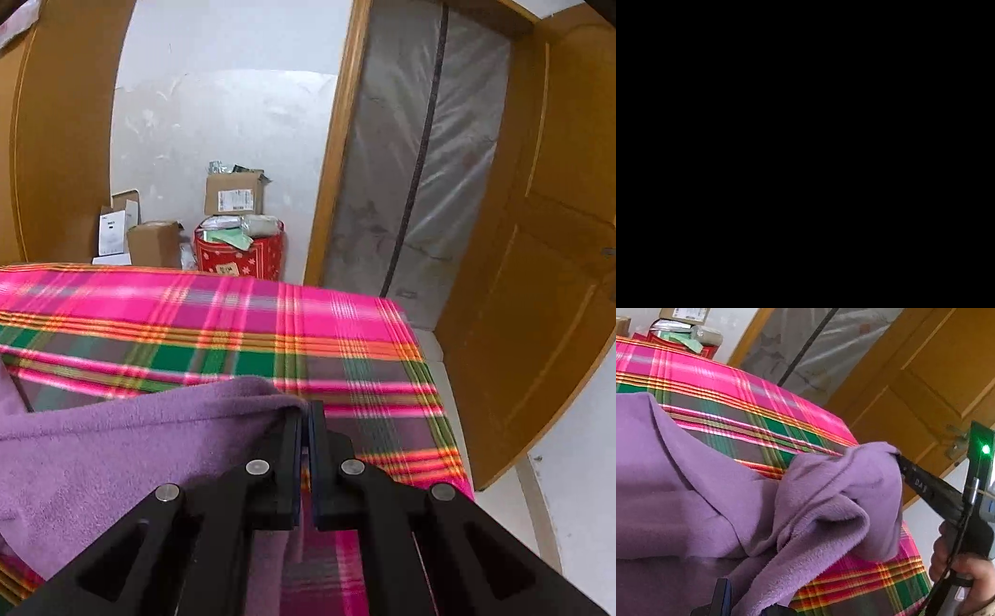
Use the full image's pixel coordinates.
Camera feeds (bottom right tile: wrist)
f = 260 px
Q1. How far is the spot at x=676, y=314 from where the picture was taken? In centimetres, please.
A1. 82.4 centimetres

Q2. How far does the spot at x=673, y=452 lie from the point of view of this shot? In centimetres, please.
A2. 18.6 centimetres

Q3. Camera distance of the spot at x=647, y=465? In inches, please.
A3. 6.7 inches

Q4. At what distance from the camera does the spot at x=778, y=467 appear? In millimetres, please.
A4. 301 millimetres

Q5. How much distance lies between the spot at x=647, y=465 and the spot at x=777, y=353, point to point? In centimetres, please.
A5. 153.2 centimetres

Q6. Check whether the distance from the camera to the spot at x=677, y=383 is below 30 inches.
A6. Yes

